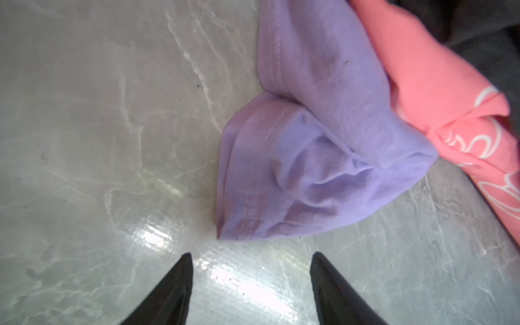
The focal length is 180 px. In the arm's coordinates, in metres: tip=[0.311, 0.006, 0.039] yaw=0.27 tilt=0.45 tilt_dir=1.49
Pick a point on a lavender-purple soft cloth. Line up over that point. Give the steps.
Lavender-purple soft cloth: pixel (323, 157)
Going straight down, the gripper lands at: (247, 242)
Offset right in the picture ≈ 0.049 m
Offset up in the picture ≈ 0.051 m
Picture right, in the arm's axes = (cos(yaw), sin(yaw)) = (cos(0.27), sin(0.27)) = (0.964, 0.267)
Picture up, in the arm's axes = (-sin(yaw), cos(yaw)) = (-0.267, 0.964)
Move = offset right × picture right + offset up × picture up = 0.049 × (0.964, 0.267) + 0.051 × (-0.267, 0.964) = (0.034, 0.062) m
Goal = tip + move = (0.311, 0.006) + (0.034, 0.062) = (0.345, 0.068) m
Distance to move = √(0.034² + 0.062²) = 0.071 m
Lined up already (within 0.02 m)? 0.071 ≥ 0.02, so no
